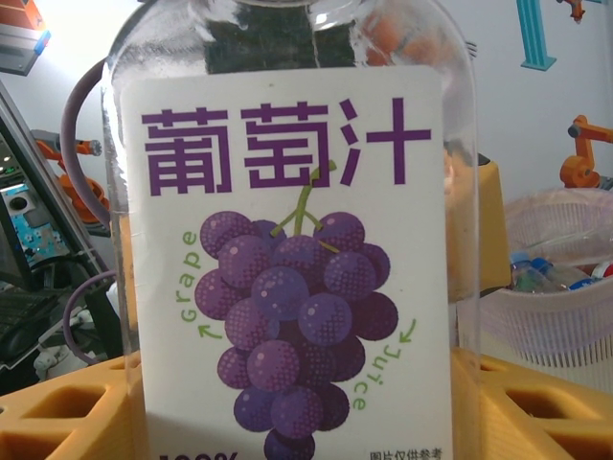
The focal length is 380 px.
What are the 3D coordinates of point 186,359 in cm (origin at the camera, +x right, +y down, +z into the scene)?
(-2.0, 2.1, 6.1)

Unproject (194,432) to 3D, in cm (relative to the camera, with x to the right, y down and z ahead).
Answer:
(-1.9, 3.4, 6.2)

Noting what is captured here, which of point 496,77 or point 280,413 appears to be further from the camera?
point 496,77

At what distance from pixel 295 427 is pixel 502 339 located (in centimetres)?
45.8

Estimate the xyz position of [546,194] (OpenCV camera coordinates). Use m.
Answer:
(0.365, -0.054, 0.572)

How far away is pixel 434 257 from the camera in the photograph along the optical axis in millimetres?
61

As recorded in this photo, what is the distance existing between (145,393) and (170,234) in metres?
0.027

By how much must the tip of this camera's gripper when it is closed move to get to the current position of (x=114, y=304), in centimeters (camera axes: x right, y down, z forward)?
(-20.1, 4.4, 29.6)

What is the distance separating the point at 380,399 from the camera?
0.061 metres

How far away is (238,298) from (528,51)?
774 mm

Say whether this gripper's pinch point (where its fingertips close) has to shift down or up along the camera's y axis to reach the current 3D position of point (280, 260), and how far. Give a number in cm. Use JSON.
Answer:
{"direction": "up", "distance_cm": 2.9}

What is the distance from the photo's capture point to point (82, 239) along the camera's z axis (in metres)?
0.711

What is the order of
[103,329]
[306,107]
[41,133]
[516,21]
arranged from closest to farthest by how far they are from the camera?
[306,107] < [103,329] < [516,21] < [41,133]

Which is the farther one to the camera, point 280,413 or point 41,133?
point 41,133

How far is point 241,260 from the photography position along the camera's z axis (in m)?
0.060

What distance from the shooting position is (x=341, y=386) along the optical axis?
0.061 m

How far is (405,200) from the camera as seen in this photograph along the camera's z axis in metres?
0.060

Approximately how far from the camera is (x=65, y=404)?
7.2cm

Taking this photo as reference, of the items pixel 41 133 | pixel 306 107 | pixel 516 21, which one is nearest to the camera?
pixel 306 107

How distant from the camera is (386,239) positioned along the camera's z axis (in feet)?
0.198

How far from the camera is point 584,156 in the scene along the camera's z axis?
706 mm

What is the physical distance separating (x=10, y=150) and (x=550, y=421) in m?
0.834

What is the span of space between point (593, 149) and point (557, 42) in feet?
0.691

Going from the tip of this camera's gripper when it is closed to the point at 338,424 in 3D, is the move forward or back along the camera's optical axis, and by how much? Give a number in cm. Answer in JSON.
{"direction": "back", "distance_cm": 3.2}

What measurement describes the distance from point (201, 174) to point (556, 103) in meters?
0.804

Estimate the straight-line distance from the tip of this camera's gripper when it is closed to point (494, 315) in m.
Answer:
0.407
